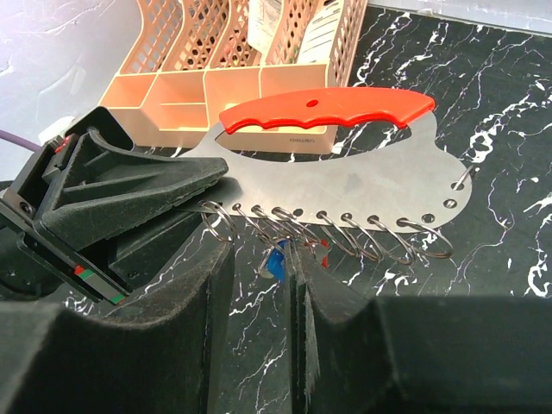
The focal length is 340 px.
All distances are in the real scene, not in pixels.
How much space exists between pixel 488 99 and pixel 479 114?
0.078 feet

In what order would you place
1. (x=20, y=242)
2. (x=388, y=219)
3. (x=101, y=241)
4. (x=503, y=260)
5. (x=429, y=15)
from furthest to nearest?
(x=429, y=15) → (x=503, y=260) → (x=101, y=241) → (x=20, y=242) → (x=388, y=219)

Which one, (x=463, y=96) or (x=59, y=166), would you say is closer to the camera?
(x=59, y=166)

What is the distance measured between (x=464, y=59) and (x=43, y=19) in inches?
24.00

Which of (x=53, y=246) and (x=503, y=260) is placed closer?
(x=53, y=246)

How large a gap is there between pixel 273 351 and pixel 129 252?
0.225m

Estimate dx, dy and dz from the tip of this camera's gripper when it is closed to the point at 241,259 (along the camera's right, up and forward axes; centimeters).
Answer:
(-3.4, -4.1, 25.0)

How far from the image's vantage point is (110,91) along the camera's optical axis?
0.488 m

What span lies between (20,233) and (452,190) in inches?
7.03

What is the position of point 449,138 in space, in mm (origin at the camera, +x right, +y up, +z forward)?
(199, 83, 388)

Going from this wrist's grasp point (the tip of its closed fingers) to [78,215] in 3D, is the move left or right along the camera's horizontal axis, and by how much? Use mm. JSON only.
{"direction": "left", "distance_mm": 78}

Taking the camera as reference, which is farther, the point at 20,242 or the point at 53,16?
the point at 53,16

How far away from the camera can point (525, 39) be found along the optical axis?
0.418 m

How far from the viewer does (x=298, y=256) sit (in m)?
0.120

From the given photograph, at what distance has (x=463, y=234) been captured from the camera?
0.336 m

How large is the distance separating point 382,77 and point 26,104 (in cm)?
55.7

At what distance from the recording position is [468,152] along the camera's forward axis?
37.3cm

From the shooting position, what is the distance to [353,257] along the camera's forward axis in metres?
0.360

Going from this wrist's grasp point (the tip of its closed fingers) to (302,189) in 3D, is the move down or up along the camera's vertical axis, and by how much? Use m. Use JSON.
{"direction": "up", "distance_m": 0.026}

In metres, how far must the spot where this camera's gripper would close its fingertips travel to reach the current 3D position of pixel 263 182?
0.030

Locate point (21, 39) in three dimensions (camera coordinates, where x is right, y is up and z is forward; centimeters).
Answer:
(-38.3, 25.6, 50.4)

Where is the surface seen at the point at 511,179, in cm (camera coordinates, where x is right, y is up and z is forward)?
(24.1, 3.1, 34.6)

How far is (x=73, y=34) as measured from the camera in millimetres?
549

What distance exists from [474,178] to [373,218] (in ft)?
0.963

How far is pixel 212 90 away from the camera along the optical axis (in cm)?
44.7

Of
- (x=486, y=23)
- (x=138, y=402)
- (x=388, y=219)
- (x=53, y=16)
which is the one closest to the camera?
(x=138, y=402)

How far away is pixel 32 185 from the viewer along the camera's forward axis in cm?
16.9
